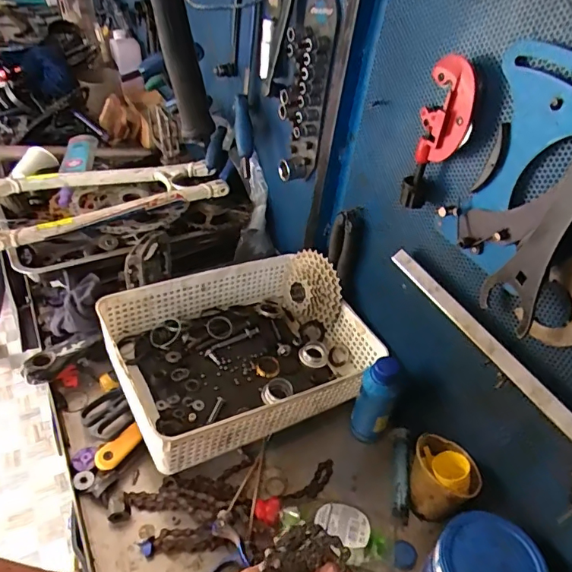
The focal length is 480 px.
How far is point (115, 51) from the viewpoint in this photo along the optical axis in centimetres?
131.2

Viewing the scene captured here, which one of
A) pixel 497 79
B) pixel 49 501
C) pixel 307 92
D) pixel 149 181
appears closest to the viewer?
pixel 497 79

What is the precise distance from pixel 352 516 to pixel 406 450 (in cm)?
13.0

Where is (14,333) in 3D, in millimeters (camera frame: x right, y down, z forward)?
(-983, 170, 1737)

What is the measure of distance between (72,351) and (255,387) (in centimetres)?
26.4

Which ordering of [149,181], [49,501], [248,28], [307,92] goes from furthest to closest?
1. [49,501]
2. [149,181]
3. [248,28]
4. [307,92]

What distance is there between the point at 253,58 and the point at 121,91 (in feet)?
1.87

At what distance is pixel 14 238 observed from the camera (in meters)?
0.70

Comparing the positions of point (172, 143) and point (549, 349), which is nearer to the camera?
point (549, 349)

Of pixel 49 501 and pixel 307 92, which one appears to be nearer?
pixel 307 92

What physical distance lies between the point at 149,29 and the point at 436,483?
114.5cm

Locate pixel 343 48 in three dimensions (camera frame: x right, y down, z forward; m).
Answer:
(0.068, -0.281, 0.569)

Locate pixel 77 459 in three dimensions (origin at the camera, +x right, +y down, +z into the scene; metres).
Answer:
(-0.261, 0.216, 0.599)

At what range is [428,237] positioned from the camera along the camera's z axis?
1.765ft

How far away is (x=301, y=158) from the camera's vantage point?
0.73 metres

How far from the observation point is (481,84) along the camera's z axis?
44.2 cm

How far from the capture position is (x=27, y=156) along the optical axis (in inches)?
41.54

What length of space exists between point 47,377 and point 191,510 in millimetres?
270

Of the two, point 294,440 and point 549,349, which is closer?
point 549,349

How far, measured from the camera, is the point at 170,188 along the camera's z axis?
828 mm

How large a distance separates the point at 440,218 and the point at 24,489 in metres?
1.47

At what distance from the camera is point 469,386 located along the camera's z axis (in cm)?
55.5

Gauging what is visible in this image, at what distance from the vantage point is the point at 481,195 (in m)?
0.45
